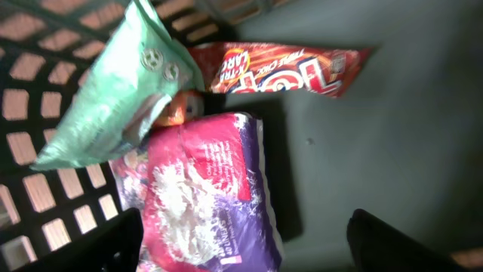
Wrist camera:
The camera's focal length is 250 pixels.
For the fingers to point right at the snack packet near <245, 67>, the wrist-cam view says move up.
The lateral move that lines the hand up with the snack packet near <245, 67> is 0.3 cm to the right.
In gripper coordinates, the offset from the fingertips to the green wipes pack near <145, 67> is 6.0 cm to the left, 4.3 cm up and 8.6 cm forward.
